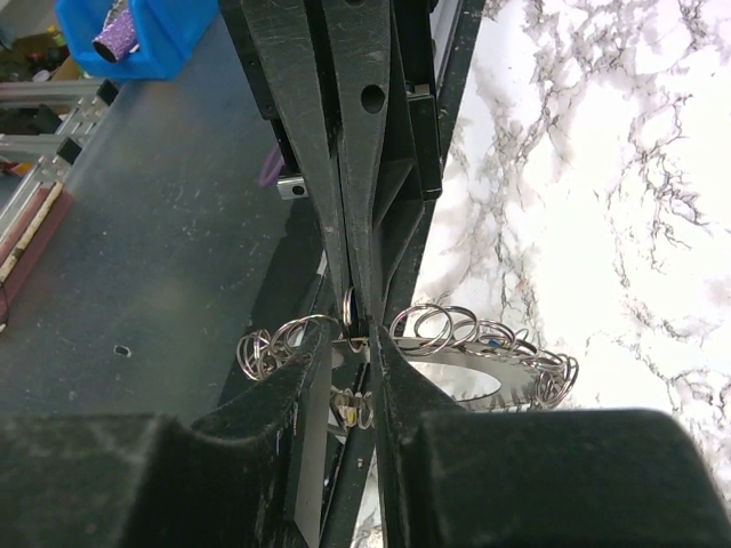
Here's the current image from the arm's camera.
Checking: how far is the spot at pixel (371,486) from my camera right now? A rough figure will do. Answer in a sentence. -> The spot at pixel (371,486) appears at a camera distance of 34 cm.
Work out how far the spot at pixel (683,409) is from the camera's viewpoint. A rough figure will do. Answer in a sentence. -> From where the picture was taken, the spot at pixel (683,409) is about 31 cm away.
Depth check: which is nearer the camera, the spot at pixel (58,314) or the spot at pixel (239,25)? Answer in a sentence. -> Looking at the spot at pixel (58,314) and the spot at pixel (239,25), what sits nearer the lens is the spot at pixel (239,25).
How far is the spot at pixel (337,291) from where the picture was taken? A rough figure will do. Answer in a sentence. -> The spot at pixel (337,291) is at a depth of 16 cm.
Does the spot at pixel (639,218) appear deeper in the image than the spot at pixel (402,368)? Yes or no? -> yes
